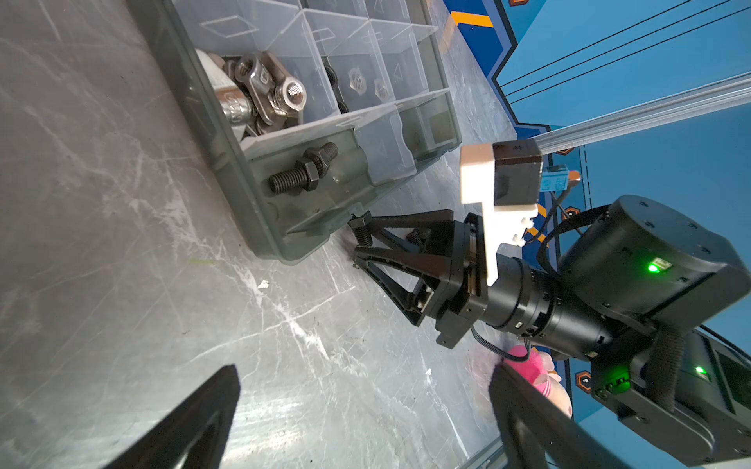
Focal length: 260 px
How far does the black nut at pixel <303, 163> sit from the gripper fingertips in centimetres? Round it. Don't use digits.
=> fifteen centimetres
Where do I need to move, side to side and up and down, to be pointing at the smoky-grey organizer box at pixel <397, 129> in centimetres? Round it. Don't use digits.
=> right by three centimetres, up by six centimetres
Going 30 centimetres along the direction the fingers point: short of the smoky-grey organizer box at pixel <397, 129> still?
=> no
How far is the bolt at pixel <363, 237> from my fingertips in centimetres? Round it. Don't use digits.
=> seventeen centimetres
